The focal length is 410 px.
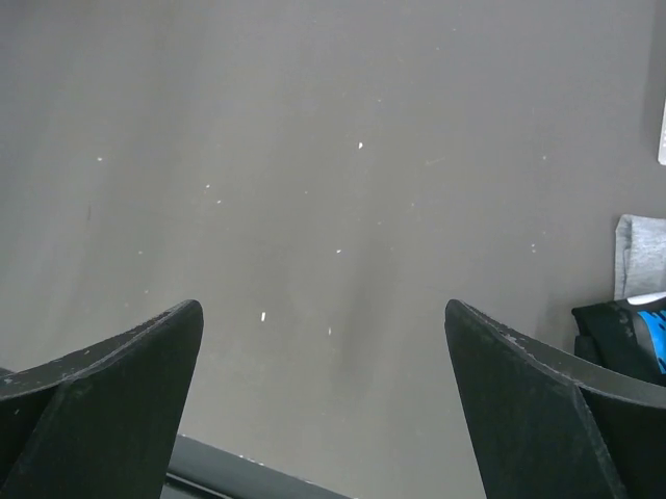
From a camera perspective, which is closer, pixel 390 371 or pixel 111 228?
pixel 390 371

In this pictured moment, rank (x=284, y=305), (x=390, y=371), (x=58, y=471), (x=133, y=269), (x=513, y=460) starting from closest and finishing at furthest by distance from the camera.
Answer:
(x=58, y=471) → (x=513, y=460) → (x=390, y=371) → (x=284, y=305) → (x=133, y=269)

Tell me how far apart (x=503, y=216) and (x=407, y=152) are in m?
0.106

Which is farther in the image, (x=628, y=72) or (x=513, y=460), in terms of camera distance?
(x=628, y=72)

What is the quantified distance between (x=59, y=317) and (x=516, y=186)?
17.75 inches

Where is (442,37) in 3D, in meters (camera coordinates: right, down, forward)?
(0.112, -0.219, 0.411)

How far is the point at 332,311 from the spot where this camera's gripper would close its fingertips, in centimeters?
21.5

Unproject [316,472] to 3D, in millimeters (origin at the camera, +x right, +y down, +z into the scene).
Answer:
(-13, 180, 332)

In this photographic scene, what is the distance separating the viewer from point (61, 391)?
0.232 feet

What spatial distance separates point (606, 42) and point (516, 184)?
172 mm

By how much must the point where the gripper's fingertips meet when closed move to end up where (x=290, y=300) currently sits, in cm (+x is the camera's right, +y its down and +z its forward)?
(-3.4, 2.3, 21.9)

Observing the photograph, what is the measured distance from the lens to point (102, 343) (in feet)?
0.326

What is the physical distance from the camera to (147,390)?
4.07 inches

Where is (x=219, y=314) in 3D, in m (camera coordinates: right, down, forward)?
(-0.104, 0.057, 0.374)

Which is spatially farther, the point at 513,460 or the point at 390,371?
the point at 390,371

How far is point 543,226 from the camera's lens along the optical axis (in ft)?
1.161

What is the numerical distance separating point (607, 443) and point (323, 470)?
31.1cm

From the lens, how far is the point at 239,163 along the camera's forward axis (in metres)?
0.407

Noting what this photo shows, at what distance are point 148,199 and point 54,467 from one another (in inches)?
15.02

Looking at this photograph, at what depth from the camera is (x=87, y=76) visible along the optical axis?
460 mm

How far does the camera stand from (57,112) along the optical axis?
0.453 metres

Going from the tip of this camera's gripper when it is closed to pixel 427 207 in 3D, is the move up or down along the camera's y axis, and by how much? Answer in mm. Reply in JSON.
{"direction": "up", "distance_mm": 62}

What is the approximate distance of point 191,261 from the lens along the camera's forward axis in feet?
1.278

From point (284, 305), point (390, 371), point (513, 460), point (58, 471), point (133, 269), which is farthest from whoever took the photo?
point (133, 269)

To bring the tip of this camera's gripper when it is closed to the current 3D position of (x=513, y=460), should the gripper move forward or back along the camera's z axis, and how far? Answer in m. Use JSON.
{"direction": "back", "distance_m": 0.053}

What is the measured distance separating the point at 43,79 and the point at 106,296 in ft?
0.920

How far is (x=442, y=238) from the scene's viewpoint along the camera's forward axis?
1.191 ft
